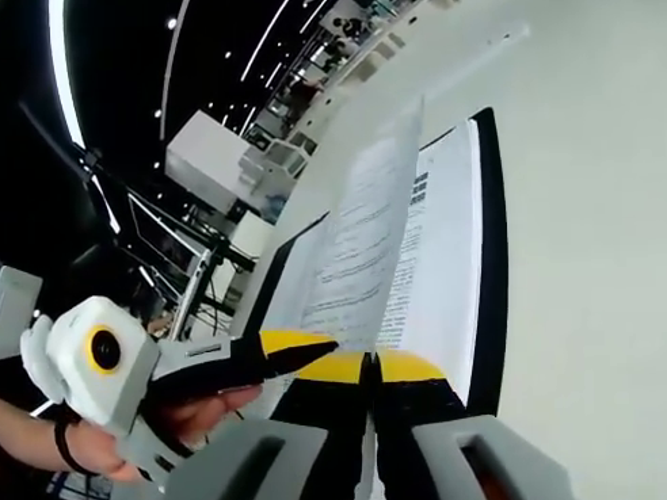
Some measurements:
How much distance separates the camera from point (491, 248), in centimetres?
14.0 cm.
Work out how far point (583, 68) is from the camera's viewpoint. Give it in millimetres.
115 mm.
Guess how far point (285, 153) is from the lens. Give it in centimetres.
330.9 cm.
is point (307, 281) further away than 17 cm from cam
Yes.
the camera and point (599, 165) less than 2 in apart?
No.
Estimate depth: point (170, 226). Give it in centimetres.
59.9 cm.
